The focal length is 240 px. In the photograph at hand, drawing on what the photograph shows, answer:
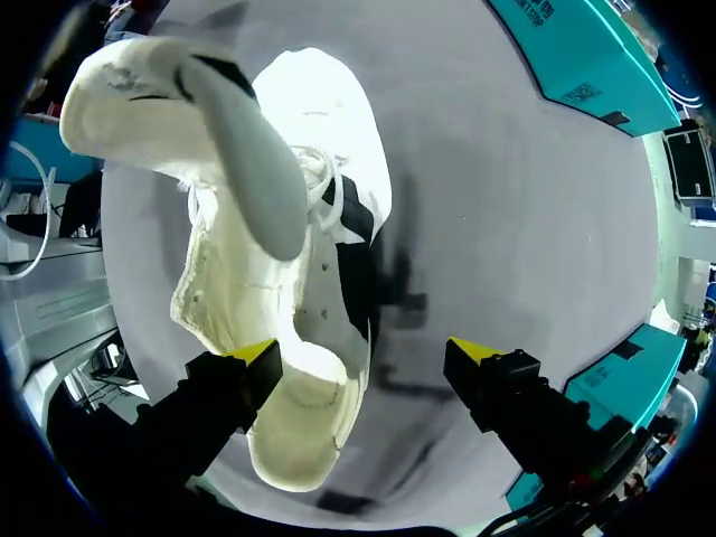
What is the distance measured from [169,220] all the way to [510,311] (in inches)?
13.62

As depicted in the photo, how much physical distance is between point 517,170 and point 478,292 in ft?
0.39

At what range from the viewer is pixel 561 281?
0.606 ft

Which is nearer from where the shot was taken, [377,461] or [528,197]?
[528,197]

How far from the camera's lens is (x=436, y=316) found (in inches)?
7.41

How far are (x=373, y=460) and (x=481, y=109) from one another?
0.40 metres

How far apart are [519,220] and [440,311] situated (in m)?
0.11

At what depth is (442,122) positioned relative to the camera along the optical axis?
6.79 inches

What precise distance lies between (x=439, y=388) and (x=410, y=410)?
3.7 centimetres

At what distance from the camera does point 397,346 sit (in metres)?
0.19

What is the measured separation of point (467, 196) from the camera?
179mm

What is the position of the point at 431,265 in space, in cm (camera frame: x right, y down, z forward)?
(5.4, 0.6, 18.4)

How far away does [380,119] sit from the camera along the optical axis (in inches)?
6.81

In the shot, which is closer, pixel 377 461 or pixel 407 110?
pixel 407 110

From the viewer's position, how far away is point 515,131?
17.1cm

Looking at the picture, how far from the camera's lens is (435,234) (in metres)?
0.18

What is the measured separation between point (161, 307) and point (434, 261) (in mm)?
285

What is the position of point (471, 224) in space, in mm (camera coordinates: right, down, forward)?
(90, -28, 181)

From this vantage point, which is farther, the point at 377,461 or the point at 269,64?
the point at 377,461

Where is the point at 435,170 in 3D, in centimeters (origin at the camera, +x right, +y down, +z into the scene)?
(5.8, -7.0, 17.7)

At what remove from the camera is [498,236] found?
0.596ft
